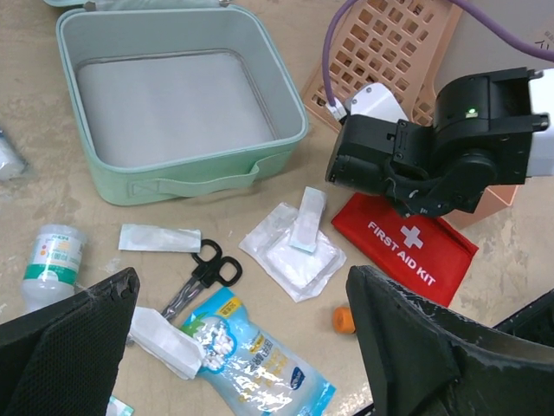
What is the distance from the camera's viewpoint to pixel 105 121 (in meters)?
0.460

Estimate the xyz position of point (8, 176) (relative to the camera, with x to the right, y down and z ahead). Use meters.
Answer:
(-0.286, -0.034, 0.386)

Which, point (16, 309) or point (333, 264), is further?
point (333, 264)

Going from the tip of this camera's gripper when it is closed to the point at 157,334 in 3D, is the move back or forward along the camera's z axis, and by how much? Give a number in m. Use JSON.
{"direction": "forward", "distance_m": 0.205}

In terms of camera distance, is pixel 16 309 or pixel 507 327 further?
pixel 507 327

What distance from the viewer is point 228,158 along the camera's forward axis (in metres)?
0.405

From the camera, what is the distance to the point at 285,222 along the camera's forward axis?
1.567 feet

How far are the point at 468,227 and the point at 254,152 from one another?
368mm

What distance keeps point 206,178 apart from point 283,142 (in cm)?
9.8

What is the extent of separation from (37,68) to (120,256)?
275mm

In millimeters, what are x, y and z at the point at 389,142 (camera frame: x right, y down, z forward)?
(96, -55, 319)

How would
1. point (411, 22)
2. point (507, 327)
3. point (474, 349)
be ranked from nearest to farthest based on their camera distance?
point (474, 349) < point (411, 22) < point (507, 327)

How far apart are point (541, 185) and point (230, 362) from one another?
0.632 meters

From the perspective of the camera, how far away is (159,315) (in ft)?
1.185

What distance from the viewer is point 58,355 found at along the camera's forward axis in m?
0.089

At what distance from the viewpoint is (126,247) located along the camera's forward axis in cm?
40.0

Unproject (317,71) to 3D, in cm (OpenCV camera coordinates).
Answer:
(5.5, -18.7, 51.4)

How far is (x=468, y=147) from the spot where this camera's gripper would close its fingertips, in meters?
0.207

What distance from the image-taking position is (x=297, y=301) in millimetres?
438

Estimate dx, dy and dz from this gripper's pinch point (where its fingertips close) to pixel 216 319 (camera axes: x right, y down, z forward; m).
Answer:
(-0.053, 0.091, 0.241)

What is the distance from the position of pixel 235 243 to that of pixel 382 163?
0.205m

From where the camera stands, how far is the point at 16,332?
8.1 cm

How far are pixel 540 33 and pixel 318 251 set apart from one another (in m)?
0.339

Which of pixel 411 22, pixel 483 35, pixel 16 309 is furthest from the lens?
pixel 483 35

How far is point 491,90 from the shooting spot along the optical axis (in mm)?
272

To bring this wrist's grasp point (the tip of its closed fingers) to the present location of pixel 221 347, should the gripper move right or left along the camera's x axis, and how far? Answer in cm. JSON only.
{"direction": "left", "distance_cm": 4.6}

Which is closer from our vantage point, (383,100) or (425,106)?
(383,100)
